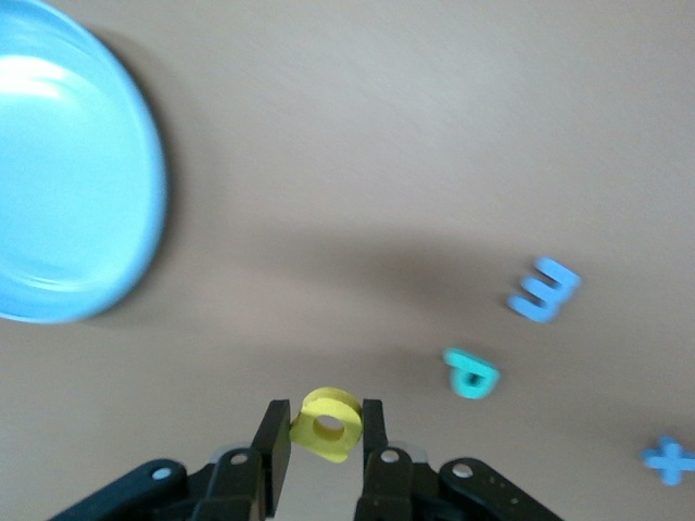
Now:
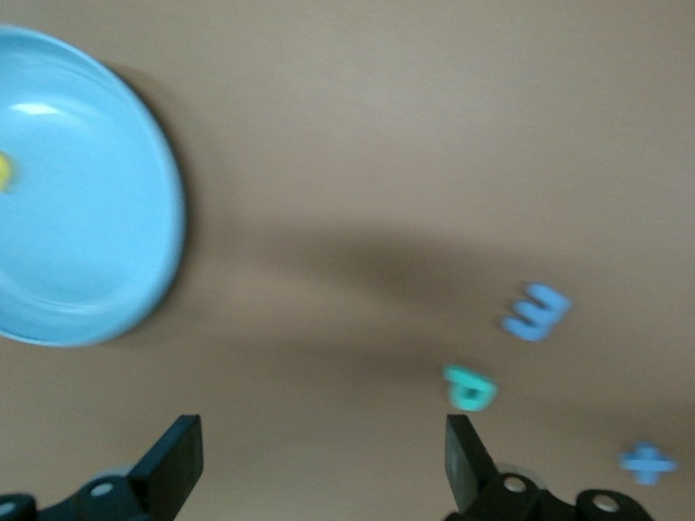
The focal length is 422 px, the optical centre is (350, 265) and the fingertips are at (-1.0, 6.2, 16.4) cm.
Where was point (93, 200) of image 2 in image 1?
[76, 176]
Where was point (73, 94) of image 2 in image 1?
[60, 62]
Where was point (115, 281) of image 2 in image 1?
[93, 260]
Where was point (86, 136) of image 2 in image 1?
[71, 107]
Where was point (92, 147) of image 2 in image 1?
[77, 119]
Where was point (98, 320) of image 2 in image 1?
[76, 298]
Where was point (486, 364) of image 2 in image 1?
[490, 347]
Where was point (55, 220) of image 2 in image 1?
[37, 197]
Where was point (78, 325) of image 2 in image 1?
[57, 302]
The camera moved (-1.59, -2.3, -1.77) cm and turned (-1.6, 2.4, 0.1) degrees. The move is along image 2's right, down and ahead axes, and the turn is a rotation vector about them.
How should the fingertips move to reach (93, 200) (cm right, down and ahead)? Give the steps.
In image 1: (76, 176)
Lens distortion: small
Without the rotation = (76, 176) rotated by (1.6, -2.4, -0.1) degrees = (48, 161)
Parallax in x = 48 - 93 = -45 px
Pixels from centre = 48 - 350 = -302 px
Depth = (focal length × move right - pixels from centre × move ahead) / parallax = (422 × (-1.59) - (-302) × (-1.77)) / (-45) = (-670.98 - 534.54) / (-45) = -1205.52 / (-45) = 26.8 cm
Right of the camera ≈ -16.5 cm
Down from the camera ≈ -4.2 cm
Offset = (right, down, depth) - fingertips = (-16.5, -4.2, 26.8) - (-1.0, 6.2, 16.4) = (-15.5, -10.4, 10.4) cm
If I closed now, would that point be between the fingertips? no
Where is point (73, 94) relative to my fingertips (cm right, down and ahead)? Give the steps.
In image 1: (60, 62)
Lens distortion: small
Without the rotation = (60, 62) rotated by (1.6, -2.4, -0.1) degrees = (28, 41)
Parallax in y = 41 - 94 = -53 px
Pixels from centre = 41 - 265 = -224 px
Depth = (focal length × move down - pixels from centre × move ahead) / parallax = (422 × (-2.3) - (-224) × (-1.77)) / (-53) = (-970.6 - 396.48) / (-53) = -1367.08 / (-53) = 25.8 cm
Right of the camera ≈ -17.2 cm
Down from the camera ≈ -10.5 cm
Offset = (right, down, depth) - fingertips = (-17.2, -10.5, 25.8) - (-1.0, 6.2, 16.4) = (-16.2, -16.7, 9.4) cm
If I closed now, would that point be between the fingertips? no
